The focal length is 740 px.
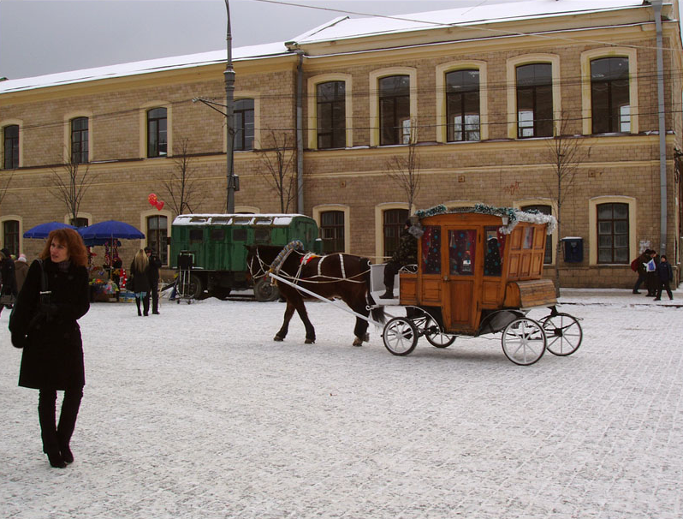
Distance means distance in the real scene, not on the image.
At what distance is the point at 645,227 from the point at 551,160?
386 centimetres

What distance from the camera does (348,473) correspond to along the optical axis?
5483mm

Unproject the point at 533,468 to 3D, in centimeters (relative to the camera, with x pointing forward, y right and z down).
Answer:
(557, 144, 157)

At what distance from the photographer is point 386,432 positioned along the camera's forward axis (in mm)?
6725

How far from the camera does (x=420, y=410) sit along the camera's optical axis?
7.61 metres

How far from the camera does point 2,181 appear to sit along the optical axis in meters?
35.9

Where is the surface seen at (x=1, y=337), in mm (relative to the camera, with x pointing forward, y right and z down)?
(14718, -6745, 1536)

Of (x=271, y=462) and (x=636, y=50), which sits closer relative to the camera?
(x=271, y=462)

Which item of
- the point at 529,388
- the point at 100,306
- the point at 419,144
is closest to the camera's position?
the point at 529,388

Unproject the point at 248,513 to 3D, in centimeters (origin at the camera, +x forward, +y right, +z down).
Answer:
(462, -58, 158)

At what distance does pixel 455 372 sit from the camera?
1002cm

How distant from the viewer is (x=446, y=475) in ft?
17.8

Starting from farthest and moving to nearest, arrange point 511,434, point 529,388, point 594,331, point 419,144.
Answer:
point 419,144, point 594,331, point 529,388, point 511,434

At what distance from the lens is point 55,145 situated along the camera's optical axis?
1359 inches

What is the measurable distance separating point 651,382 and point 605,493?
4.49m

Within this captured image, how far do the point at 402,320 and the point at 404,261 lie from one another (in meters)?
0.93

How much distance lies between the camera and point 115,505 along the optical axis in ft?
15.7

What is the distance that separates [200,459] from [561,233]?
22.0 meters

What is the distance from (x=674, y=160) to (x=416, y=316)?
58.1ft

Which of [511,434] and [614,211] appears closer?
[511,434]

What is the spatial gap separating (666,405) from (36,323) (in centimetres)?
616

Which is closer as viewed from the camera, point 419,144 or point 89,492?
point 89,492

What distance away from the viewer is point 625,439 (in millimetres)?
6395
